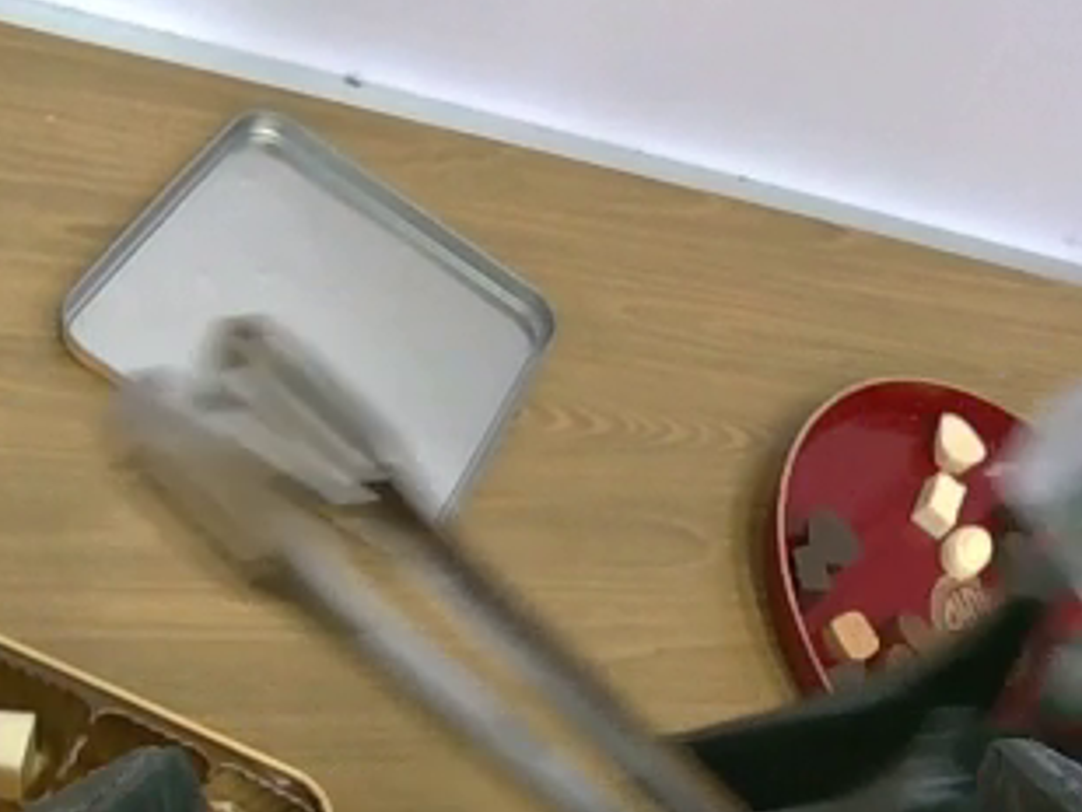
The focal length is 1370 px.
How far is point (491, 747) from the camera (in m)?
0.325
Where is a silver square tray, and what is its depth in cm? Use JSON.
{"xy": [278, 232], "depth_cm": 64.9}
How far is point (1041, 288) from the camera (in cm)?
96.6
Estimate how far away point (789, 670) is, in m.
0.679
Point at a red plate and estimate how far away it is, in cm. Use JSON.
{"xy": [859, 460], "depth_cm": 77.1}
